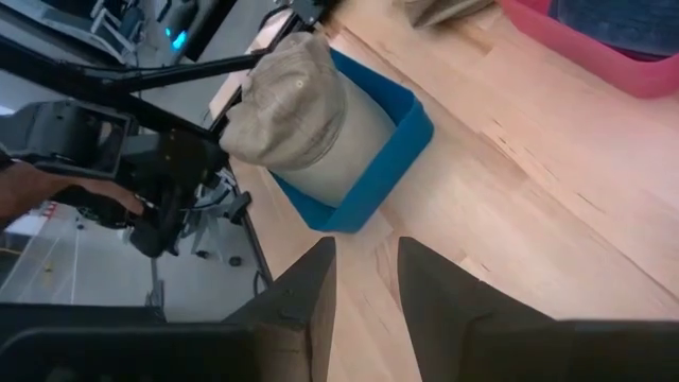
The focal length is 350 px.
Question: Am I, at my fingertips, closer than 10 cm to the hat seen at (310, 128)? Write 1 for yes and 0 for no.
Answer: 0

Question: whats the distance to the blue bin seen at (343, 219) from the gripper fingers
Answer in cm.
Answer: 29.3 cm.

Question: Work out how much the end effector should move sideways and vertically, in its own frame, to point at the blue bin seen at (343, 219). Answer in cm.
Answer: Left: 0.4 cm and down: 11.3 cm.

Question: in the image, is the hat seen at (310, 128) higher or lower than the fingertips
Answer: Higher.

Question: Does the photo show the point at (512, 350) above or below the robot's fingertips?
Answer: Below.

